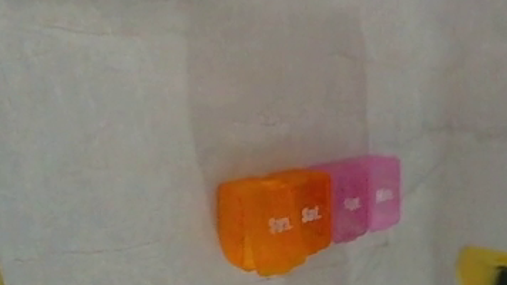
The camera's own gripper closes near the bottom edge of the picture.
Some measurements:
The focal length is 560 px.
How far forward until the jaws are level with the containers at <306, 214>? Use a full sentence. The containers at <306, 214> lies ahead of the gripper tips, along the gripper axis, by 0.137 m.
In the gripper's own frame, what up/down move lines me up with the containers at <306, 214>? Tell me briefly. You'd move 0.107 m down.
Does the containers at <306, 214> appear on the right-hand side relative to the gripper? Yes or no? yes
